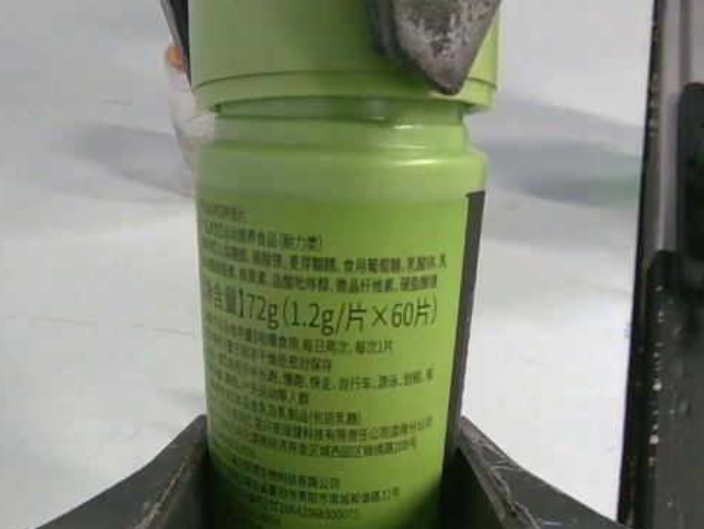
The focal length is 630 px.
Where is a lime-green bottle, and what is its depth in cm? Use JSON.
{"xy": [341, 168], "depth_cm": 8.7}
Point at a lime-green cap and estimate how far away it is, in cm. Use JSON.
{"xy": [272, 47], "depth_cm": 8.4}
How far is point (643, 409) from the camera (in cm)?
32.8
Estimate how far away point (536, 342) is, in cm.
35.4
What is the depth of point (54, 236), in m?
0.41
